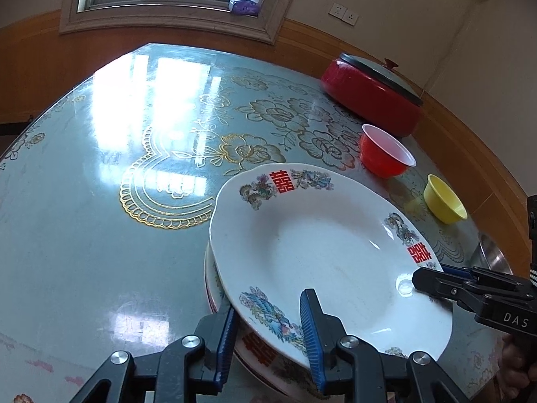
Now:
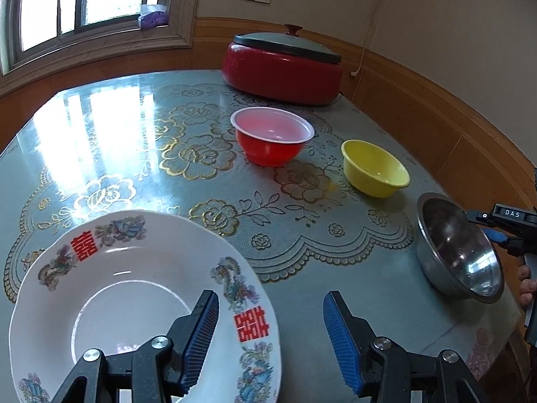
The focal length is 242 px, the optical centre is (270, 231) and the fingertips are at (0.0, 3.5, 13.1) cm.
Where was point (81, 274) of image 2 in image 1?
[280, 204]
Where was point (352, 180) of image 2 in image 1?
[430, 205]
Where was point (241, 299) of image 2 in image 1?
[409, 238]
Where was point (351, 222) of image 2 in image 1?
[430, 235]
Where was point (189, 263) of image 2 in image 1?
[370, 216]
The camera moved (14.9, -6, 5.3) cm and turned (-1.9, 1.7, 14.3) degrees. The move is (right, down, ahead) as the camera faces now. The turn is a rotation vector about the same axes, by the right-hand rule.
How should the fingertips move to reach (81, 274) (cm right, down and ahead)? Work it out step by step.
In image 1: (280, 204)
Lens distortion: too large to triangulate
Estimated depth: about 14.5 cm
Right of the camera: about -14.9 cm
Down from the camera: about 3.3 cm
From the fingertips = (right, down, depth) - fingertips = (-14.9, 3.3, 14.5) - (0.0, 3.5, 13.1) = (-14.9, -0.2, 1.4) cm
Would the fingertips close on that exact spot? no
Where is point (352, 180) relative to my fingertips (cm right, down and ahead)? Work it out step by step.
In image 1: (430, 205)
Lens distortion: too large to triangulate
Estimated depth: about 33.4 cm
Right of the camera: about 11.9 cm
Down from the camera: about -7.5 cm
From the fingertips = (right, down, depth) - fingertips = (11.9, -7.5, 33.4) - (0.0, 3.5, 13.1) = (11.9, -11.0, 20.3) cm
Would the fingertips close on that exact spot? no
